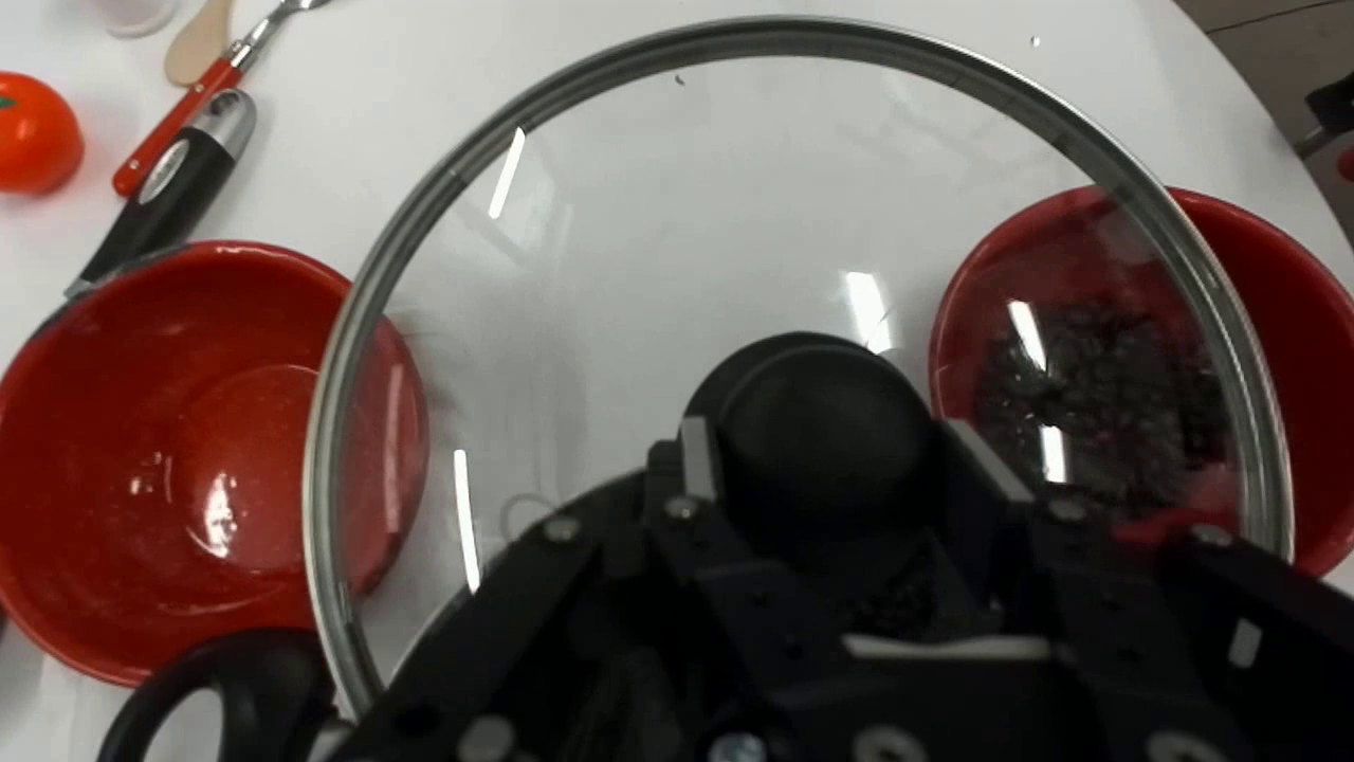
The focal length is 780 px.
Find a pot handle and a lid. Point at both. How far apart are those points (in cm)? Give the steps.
Pot handle: at (260, 665), depth: about 23.4 cm
Lid: at (764, 178), depth: about 23.5 cm
Offset across the image: about 21.1 cm
Depth offset = 23.5 - 23.4 = 0.1 cm
Straight-line distance = sqrt(offset across the image^2 + depth offset^2) = sqrt(21.1^2 + 0.1^2) = 21.1 cm
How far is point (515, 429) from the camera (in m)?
0.222
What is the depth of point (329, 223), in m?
0.387
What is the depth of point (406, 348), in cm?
22.1
